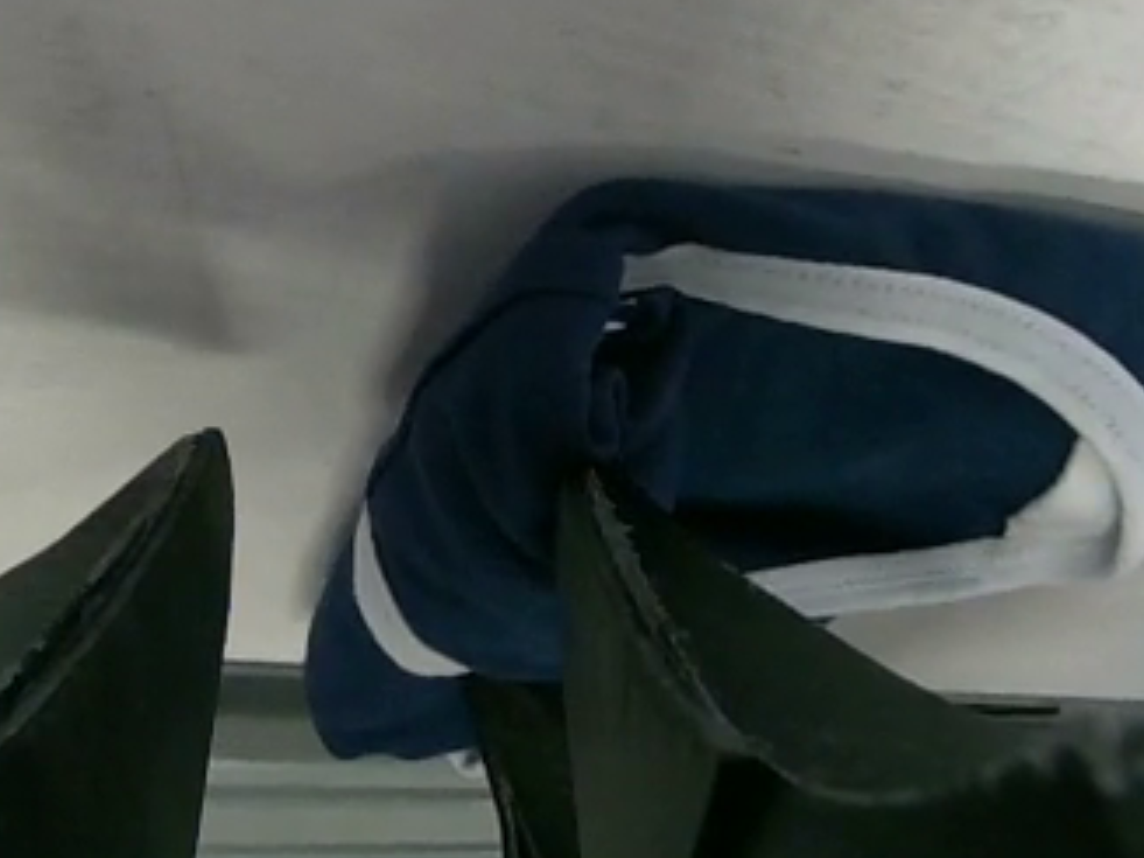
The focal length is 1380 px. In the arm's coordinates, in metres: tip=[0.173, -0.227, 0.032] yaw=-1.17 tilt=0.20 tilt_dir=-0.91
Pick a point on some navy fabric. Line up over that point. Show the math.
Navy fabric: pixel (788, 443)
Where the gripper would land: (370, 322)
Offset right in the picture: about 0.049 m
Offset up in the picture: about -0.016 m
Picture right, in the arm's axes = (cos(yaw), sin(yaw)) = (cos(-1.17), sin(-1.17)) = (0.390, -0.921)
Picture up, in the arm's axes = (-sin(yaw), cos(yaw)) = (0.921, 0.390)
Move = offset right * picture right + offset up * picture up = 0.049 * (0.390, -0.921) + (-0.016) * (0.921, 0.390) = (0.004, -0.051) m
Target = tip + move = (0.173, -0.227) + (0.004, -0.051) = (0.177, -0.278) m
Length of the move = sqrt(0.004^2 + (-0.051)^2) = 0.051 m
Lined up already (within 0.02 m)? 0.051 >= 0.02, so no
